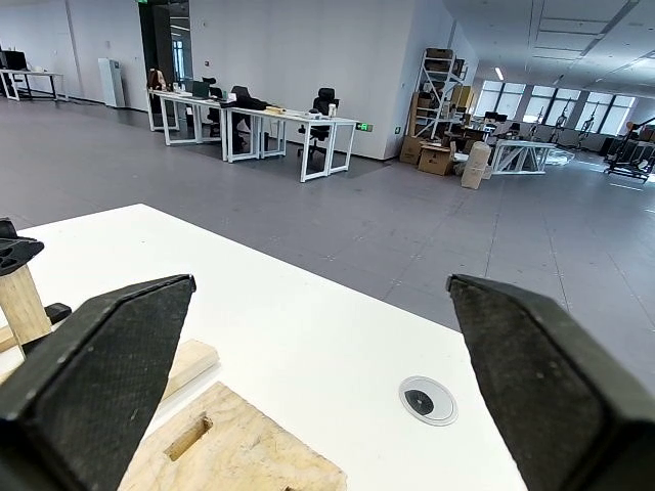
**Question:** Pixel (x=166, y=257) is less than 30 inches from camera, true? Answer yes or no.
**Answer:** yes

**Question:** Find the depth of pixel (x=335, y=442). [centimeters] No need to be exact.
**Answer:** The camera is 27 centimeters from pixel (x=335, y=442).

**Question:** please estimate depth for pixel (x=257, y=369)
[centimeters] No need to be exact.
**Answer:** About 33 centimeters from the camera.

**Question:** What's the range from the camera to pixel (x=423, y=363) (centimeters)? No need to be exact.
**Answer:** Looks like 37 centimeters.

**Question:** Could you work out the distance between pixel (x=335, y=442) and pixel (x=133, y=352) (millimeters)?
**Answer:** approx 251 millimeters

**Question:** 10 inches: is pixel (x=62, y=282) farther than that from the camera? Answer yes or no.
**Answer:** yes

